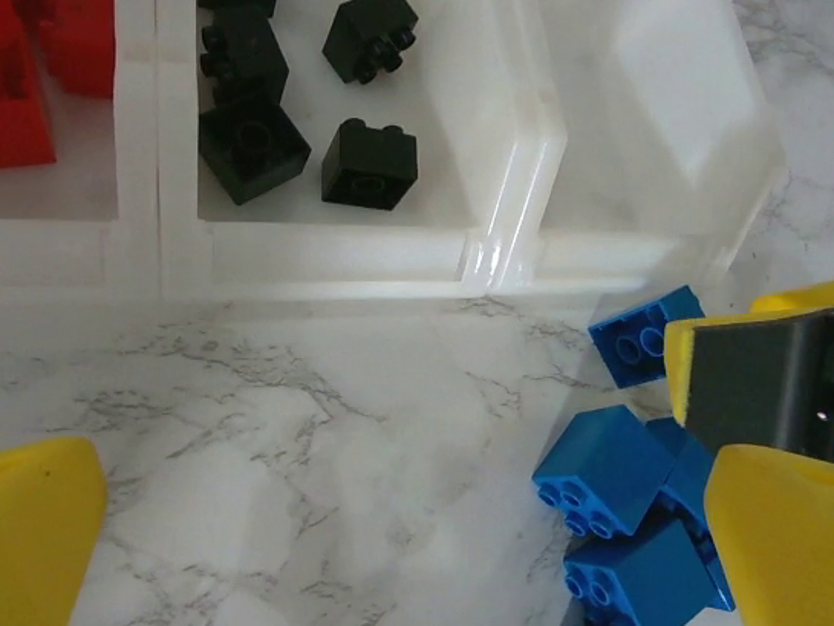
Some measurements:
Q1. How far is the red lego at (80, 32) displaced vertically from the end effector's aim, in the end effector frame?
1) down 48 mm 2) up 48 mm
A1. 2)

Q2. Does the blue lego at (626, 339) lie closer than 80 mm to the tips of the claw?
1) Yes 2) No
A2. 2)

Q3. If we only count the gripper's forward direction, how far is the blue brick at (603, 472) from the fingertips?
1) 52 mm 2) 95 mm
A3. 2)

Q4. How far to the left or right of where the gripper is pointing is the red lego at (80, 32)?
1) left 115 mm 2) right 115 mm
A4. 1)

Q5. How far in front of the end effector tip, along its axis, is the red lego at (80, 32)?
1) 153 mm 2) 75 mm 3) 37 mm
A5. 1)

